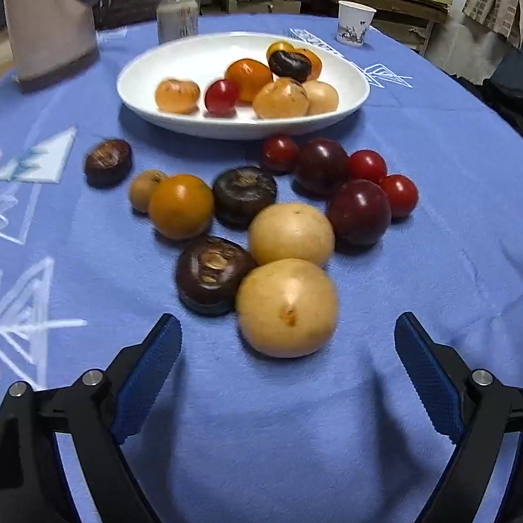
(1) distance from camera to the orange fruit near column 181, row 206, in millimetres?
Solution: around 150 millimetres
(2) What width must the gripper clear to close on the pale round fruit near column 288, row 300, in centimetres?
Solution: around 4.3 centimetres
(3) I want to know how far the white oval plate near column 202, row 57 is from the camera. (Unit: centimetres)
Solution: around 32.2 centimetres
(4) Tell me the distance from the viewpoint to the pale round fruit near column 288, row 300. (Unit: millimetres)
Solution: around 116 millimetres
